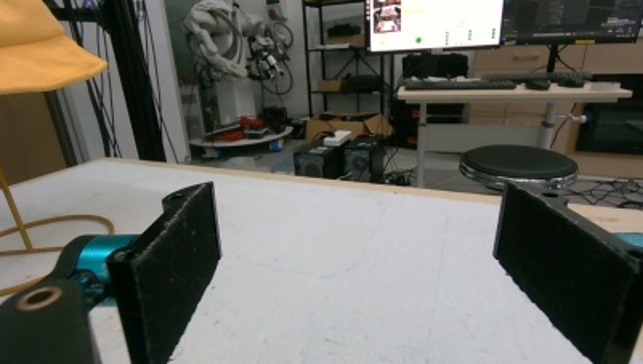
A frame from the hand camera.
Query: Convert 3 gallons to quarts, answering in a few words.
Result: 12 quarts
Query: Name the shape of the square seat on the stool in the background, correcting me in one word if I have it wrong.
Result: Round
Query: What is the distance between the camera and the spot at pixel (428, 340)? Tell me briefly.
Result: 23.2 cm, roughly.
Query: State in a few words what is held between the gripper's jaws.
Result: Nothing, they're empty
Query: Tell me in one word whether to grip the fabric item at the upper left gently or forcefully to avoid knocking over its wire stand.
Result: Gently
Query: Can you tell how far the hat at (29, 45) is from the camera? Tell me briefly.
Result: 29.3 cm.
